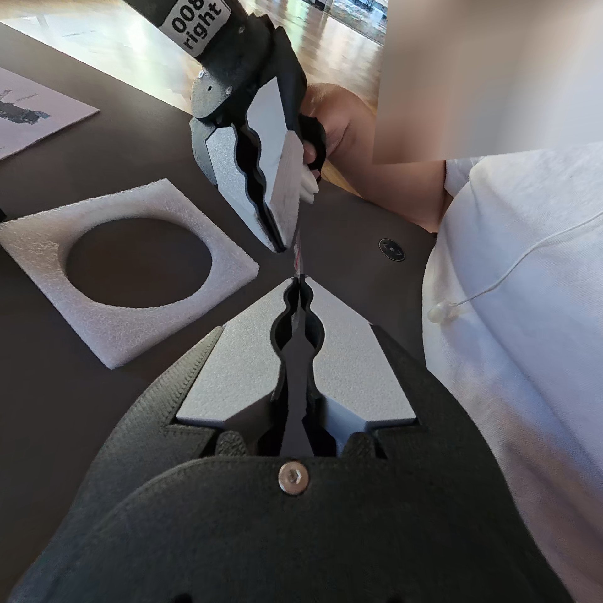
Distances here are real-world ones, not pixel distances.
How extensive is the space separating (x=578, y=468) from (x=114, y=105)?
471mm

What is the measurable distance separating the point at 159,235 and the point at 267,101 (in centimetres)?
12.6

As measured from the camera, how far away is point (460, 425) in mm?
63

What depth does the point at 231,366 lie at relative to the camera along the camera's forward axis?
0.080m

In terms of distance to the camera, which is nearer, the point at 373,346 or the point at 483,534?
the point at 483,534

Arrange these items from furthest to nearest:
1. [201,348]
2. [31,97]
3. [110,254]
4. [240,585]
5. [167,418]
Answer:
[31,97]
[110,254]
[201,348]
[167,418]
[240,585]

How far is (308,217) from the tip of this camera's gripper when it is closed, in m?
0.148

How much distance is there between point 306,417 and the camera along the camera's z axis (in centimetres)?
16.5

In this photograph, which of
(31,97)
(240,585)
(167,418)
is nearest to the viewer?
(240,585)

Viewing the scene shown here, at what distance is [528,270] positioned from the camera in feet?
0.534

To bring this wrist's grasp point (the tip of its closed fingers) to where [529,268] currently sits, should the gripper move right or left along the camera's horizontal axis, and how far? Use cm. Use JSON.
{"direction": "right", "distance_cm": 14.7}

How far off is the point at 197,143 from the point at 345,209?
18.1 cm

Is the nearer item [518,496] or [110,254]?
[518,496]

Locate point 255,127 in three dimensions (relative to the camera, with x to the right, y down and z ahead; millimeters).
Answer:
(-28, -105, 152)

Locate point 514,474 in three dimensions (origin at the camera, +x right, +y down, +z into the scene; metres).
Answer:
(0.124, 0.101, 0.147)

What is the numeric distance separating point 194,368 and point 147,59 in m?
3.740

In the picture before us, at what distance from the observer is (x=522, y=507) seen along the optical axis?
14.5 centimetres

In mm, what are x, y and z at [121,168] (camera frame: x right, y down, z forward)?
(-162, -120, 228)

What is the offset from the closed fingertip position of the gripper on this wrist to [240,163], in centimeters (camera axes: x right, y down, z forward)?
(-3.8, -7.3, 0.8)

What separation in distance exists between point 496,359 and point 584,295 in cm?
5.7

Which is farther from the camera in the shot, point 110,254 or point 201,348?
point 110,254

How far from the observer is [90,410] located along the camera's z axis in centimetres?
13.2

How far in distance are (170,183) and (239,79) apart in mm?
99

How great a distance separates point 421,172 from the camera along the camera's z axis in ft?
0.984

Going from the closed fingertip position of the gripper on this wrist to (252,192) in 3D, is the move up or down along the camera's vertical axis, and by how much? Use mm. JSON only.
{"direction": "up", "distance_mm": 52}

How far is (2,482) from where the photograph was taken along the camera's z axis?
4.31 inches

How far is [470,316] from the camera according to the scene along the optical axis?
191mm
